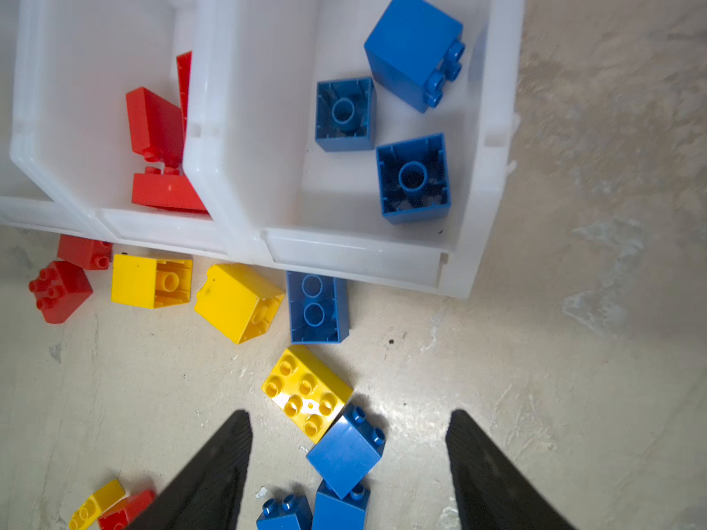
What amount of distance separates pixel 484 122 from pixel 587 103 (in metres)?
0.106

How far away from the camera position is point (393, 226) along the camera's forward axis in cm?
18.3

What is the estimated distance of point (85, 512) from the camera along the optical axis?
231 millimetres

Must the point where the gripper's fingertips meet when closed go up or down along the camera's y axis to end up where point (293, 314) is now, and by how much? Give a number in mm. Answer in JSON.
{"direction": "up", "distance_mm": 22}

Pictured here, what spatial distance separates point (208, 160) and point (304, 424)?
0.146 m

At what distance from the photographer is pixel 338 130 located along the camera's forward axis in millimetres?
177

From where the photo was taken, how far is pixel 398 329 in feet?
0.616

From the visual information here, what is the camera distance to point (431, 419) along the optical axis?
18.3 centimetres

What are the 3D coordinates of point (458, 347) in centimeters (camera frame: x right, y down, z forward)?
(6.2, 4.6, 17.9)

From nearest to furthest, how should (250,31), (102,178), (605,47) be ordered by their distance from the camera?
(250,31), (605,47), (102,178)

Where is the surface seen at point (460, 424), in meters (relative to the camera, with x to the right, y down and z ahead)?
(0.031, 0.044, 0.088)

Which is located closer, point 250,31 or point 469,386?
point 250,31

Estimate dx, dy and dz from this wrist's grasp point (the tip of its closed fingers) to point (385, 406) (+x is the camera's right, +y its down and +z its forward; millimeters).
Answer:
(21, 34, 95)

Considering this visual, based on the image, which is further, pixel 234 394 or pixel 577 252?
pixel 234 394

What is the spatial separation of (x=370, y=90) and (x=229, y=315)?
14.8cm

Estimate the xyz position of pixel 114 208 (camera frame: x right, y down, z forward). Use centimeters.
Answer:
(-16.3, -3.6, 20.0)

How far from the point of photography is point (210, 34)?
128 mm

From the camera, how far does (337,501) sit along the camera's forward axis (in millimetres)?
184

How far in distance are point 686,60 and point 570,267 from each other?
107mm

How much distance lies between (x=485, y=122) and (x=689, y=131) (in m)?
0.132

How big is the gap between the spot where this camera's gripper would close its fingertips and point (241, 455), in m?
0.033

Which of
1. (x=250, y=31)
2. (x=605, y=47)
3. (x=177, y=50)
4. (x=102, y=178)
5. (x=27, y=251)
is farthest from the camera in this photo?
(x=27, y=251)

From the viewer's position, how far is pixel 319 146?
0.195m

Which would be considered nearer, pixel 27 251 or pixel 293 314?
pixel 293 314

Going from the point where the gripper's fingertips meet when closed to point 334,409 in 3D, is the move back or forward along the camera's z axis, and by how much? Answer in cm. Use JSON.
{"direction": "forward", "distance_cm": 8.3}

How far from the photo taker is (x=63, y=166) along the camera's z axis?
0.171 meters

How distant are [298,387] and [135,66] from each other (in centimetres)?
23.0
